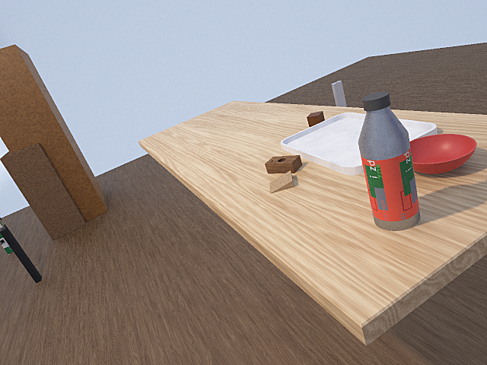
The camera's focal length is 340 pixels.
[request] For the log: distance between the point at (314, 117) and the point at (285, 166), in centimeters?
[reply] 26.4 cm
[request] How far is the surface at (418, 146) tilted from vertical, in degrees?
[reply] 31 deg
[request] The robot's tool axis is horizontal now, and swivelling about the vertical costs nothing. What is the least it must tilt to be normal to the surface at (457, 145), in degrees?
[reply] 36 deg
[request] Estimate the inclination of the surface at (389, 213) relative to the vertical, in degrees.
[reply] 0 deg
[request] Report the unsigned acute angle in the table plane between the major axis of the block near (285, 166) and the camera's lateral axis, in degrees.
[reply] 36 deg
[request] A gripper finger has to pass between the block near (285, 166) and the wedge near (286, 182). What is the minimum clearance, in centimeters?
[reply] 1.5 cm
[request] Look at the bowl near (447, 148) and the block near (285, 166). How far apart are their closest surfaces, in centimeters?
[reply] 20.2 cm
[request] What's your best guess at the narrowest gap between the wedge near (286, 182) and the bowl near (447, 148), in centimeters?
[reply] 18.4 cm
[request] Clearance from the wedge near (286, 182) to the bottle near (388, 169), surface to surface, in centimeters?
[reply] 19.0 cm
